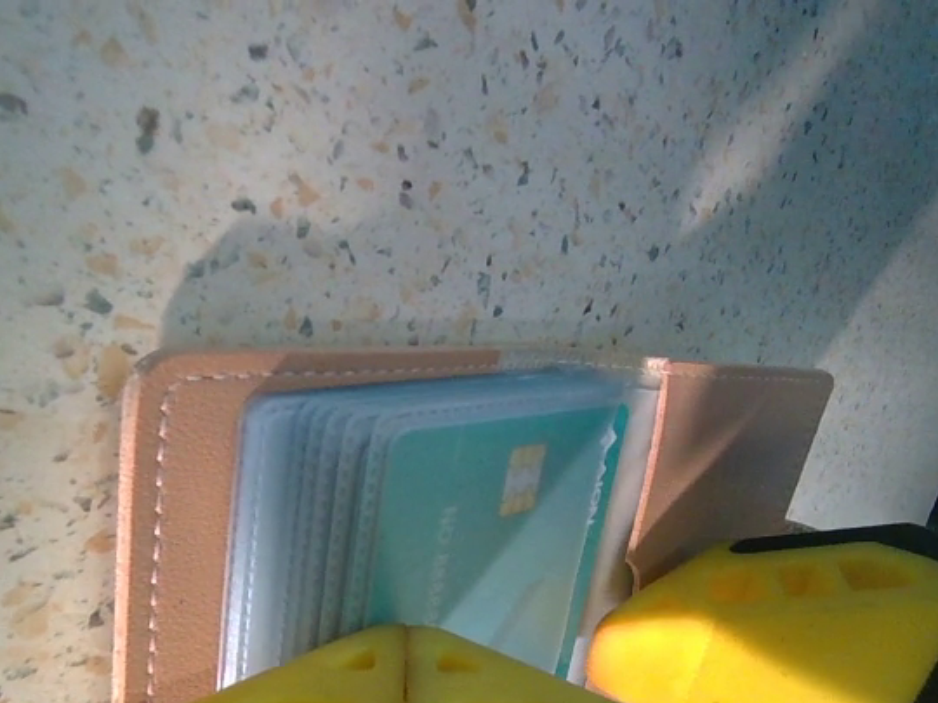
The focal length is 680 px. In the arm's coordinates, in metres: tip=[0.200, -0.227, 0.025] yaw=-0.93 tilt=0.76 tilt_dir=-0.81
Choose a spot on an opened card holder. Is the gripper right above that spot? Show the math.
Opened card holder: pixel (172, 523)
Going straight down, the gripper lands at: (331, 607)
Offset right in the picture ≈ -0.024 m
Offset up in the picture ≈ 0.027 m
Picture right, in the arm's axes = (cos(yaw), sin(yaw)) = (cos(-0.93), sin(-0.93)) = (0.598, -0.802)
Picture up, in the arm's axes = (-sin(yaw), cos(yaw)) = (0.802, 0.598)
Move = offset right * picture right + offset up * picture up = -0.024 * (0.598, -0.802) + 0.027 * (0.802, 0.598) = (0.007, 0.035) m
Target = tip + move = (0.200, -0.227) + (0.007, 0.035) = (0.207, -0.192) m
Distance to move = sqrt(0.007^2 + 0.035^2) = 0.036 m
Lined up (within 0.02 m)? 0.036 >= 0.02, so no
